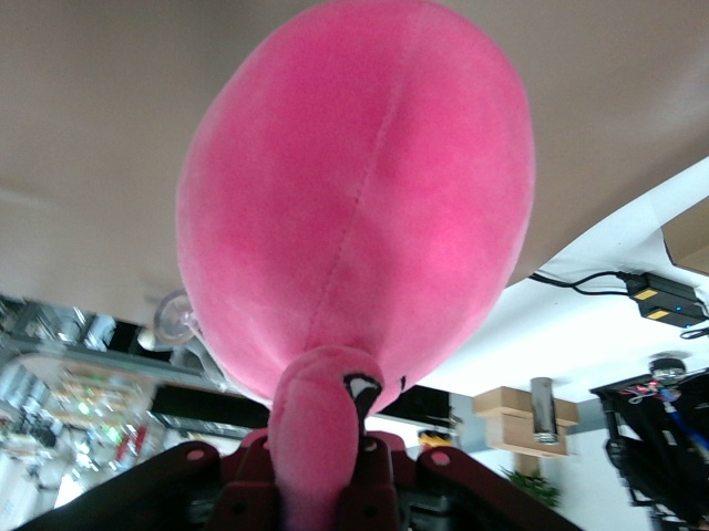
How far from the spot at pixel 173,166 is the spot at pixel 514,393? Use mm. 1139 millimeters
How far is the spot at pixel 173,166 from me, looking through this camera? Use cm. 59.4 centimeters
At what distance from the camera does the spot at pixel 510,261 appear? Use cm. 16.3 centimeters
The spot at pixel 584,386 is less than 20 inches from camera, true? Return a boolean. False
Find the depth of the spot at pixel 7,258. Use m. 0.884 meters
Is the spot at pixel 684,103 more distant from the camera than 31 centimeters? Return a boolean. True
